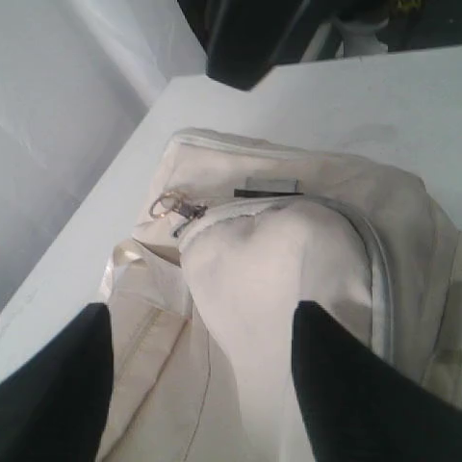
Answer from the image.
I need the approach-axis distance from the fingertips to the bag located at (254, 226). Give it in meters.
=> 0.163m
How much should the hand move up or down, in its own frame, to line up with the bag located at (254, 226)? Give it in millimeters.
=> down: 38mm
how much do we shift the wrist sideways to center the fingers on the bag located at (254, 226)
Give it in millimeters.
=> right: 35mm
